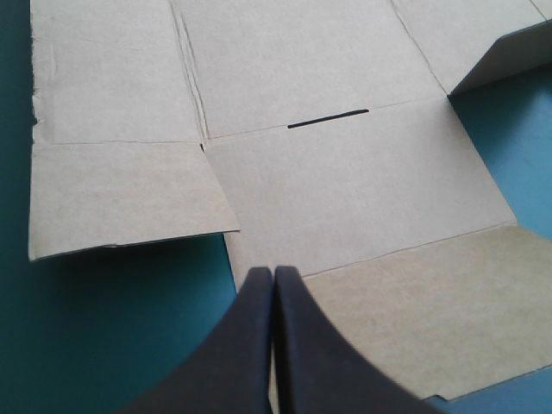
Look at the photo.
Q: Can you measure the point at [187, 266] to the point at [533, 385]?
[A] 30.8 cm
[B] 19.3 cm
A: [B] 19.3 cm
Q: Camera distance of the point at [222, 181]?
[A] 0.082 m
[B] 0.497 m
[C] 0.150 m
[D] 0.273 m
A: [D] 0.273 m
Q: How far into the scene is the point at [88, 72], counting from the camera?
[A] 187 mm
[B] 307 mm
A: [B] 307 mm
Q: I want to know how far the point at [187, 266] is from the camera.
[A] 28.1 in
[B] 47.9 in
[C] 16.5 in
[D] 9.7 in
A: [D] 9.7 in
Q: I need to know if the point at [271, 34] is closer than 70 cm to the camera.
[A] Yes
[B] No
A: [A] Yes
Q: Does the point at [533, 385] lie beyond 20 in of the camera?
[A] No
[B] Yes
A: [A] No
